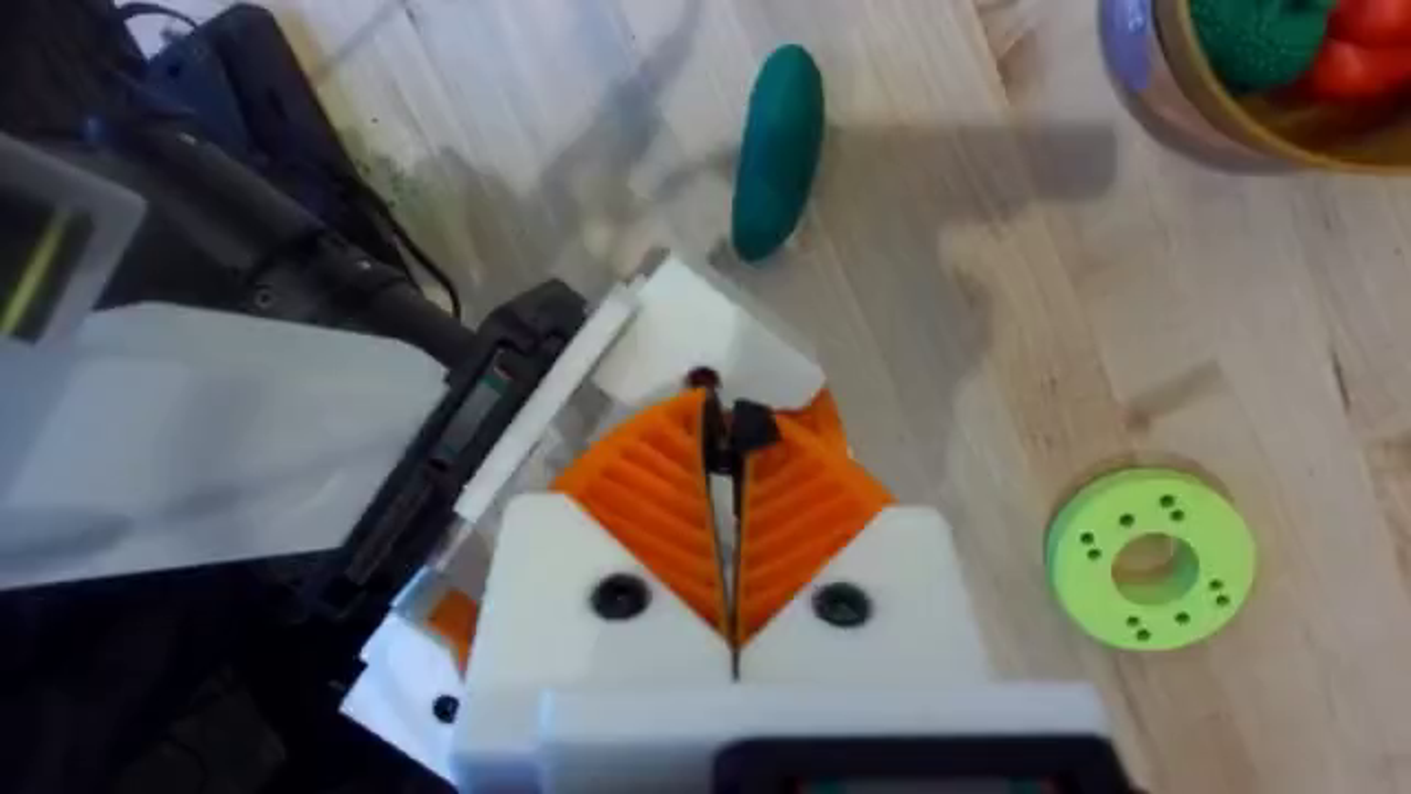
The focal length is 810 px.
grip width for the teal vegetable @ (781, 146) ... 3.3 cm.
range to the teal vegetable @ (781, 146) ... 33.5 cm.
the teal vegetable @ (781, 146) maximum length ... 8.9 cm.
